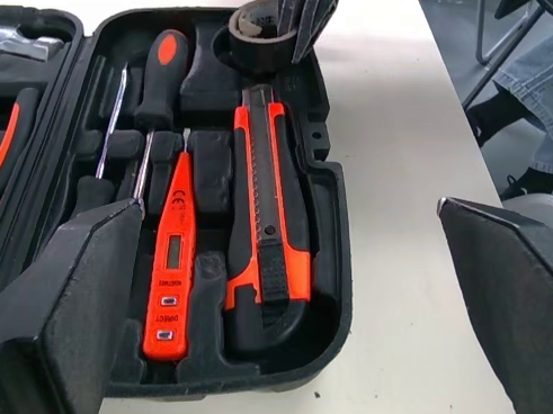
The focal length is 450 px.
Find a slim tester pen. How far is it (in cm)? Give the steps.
Location: (170, 270)
Endpoints: (155, 254), (194, 258)
Apparent size = √((194 - 155)² + (258 - 254)²) = 39 px
Actual size ≈ 1.7 cm
Depth = focal length × actual size / apparent size = 450 × 1.7 / 39 = 19.6 cm
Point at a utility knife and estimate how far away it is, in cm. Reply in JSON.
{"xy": [269, 213], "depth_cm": 21.1}
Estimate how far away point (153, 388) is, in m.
0.159
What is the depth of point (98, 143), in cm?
23.7
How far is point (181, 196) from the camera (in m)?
0.217
